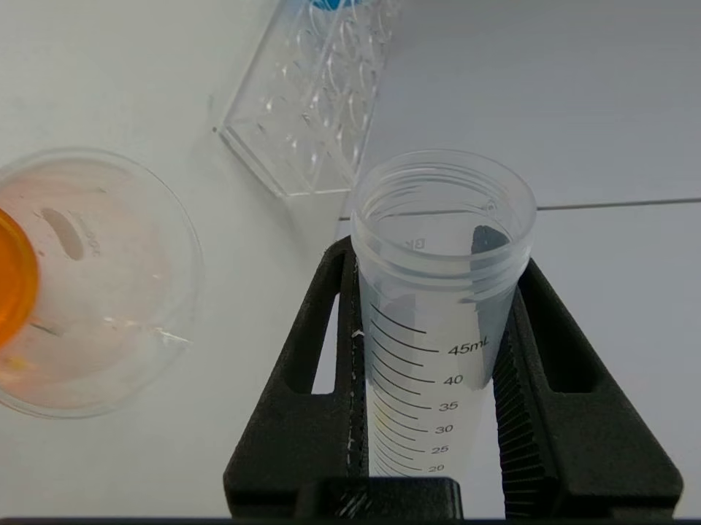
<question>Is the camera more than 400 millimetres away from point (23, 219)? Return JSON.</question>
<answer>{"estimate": false}</answer>
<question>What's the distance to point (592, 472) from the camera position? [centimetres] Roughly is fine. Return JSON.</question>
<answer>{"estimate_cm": 9}</answer>
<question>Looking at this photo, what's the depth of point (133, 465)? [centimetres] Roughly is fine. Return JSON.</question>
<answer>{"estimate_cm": 28}</answer>
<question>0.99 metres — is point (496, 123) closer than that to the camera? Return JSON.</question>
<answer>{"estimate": true}</answer>
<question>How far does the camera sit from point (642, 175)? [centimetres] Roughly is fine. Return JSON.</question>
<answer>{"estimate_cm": 38}</answer>
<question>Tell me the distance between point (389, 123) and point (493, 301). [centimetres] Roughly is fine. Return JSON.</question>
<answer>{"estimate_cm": 45}</answer>
